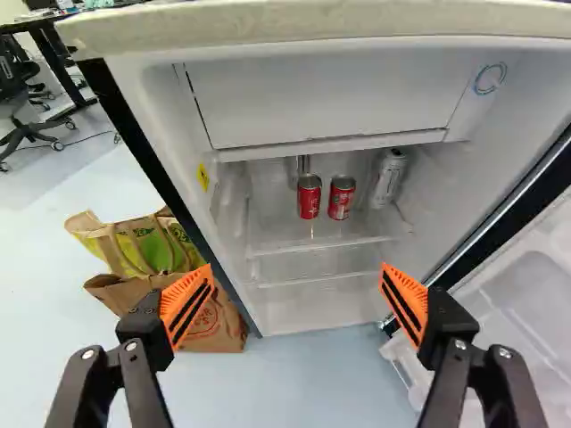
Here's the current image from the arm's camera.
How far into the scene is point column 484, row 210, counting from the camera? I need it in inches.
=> 12.6 in
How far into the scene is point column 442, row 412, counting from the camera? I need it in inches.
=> 3.0 in
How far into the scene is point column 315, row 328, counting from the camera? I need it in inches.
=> 27.6 in
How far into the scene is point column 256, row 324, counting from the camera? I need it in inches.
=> 22.6 in
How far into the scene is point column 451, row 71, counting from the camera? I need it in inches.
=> 9.5 in
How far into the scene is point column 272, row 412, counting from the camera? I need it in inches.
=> 22.1 in
